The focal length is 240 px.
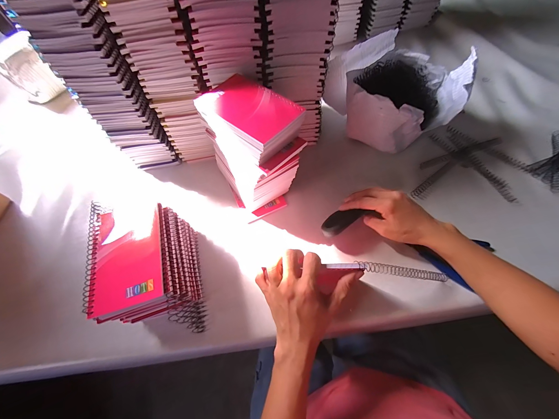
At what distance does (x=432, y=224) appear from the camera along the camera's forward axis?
1.094ft

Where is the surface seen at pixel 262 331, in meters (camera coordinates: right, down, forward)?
(-0.023, 0.175, 0.345)

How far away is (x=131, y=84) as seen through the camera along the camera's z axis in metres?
0.365

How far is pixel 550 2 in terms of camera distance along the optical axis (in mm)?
729

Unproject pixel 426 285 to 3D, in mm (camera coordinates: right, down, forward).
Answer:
(219, 113, 359)

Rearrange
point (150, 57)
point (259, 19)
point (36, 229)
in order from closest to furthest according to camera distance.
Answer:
1. point (259, 19)
2. point (150, 57)
3. point (36, 229)

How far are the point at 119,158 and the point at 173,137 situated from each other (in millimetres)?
168

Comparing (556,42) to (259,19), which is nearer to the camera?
(259,19)

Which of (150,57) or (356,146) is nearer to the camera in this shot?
(150,57)

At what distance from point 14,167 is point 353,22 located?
2.819 ft

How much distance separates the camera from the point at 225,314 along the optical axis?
13.88 inches

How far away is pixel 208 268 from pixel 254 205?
5.09 inches

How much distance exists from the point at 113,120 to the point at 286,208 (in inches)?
12.86

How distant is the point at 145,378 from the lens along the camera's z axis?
3.137 feet

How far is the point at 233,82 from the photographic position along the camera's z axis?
350 mm

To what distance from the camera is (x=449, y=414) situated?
0.340m

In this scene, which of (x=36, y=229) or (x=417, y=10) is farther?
(x=417, y=10)

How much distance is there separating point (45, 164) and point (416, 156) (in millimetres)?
764

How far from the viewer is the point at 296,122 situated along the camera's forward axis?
309 millimetres

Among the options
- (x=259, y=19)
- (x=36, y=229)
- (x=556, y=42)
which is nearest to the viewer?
(x=259, y=19)

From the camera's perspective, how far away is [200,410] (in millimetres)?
957

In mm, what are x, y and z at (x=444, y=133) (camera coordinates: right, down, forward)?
(334, -153, 488)

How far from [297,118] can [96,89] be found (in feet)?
0.999
